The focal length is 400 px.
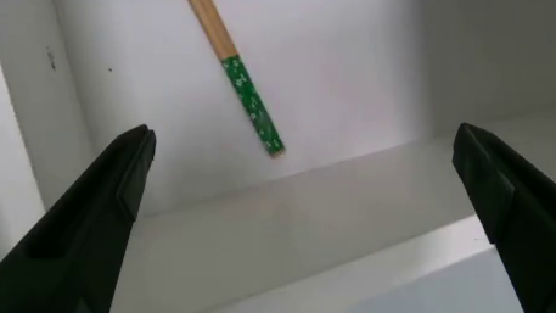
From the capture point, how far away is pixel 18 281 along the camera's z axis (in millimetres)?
68

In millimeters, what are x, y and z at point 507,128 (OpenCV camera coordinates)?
(163, -20, 279)

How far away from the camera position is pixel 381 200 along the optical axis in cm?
19.9

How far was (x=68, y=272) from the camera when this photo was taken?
0.071 meters

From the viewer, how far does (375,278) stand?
148 mm

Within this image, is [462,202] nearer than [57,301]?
No

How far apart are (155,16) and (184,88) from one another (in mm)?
45

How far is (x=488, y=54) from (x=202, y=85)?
0.217 meters

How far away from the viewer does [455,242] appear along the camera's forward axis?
0.157 metres

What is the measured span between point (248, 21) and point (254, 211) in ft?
0.395

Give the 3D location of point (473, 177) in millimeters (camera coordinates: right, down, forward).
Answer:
(54, 6, 109)

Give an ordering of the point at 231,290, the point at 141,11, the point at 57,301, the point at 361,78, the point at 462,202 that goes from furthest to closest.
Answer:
the point at 361,78
the point at 141,11
the point at 462,202
the point at 231,290
the point at 57,301

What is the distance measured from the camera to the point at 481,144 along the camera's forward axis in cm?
10.7

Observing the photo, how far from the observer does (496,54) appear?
300 millimetres

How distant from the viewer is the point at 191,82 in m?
0.243

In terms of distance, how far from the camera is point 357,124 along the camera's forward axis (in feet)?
0.931

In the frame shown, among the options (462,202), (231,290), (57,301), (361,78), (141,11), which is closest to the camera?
(57,301)

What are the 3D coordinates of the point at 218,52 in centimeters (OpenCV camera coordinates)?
(-3.7, -6.4, 24.4)

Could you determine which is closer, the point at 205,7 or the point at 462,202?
the point at 462,202

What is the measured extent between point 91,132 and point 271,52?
121mm

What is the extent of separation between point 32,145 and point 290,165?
0.586 ft

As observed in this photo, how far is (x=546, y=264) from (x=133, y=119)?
0.702 feet

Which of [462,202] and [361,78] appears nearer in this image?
[462,202]
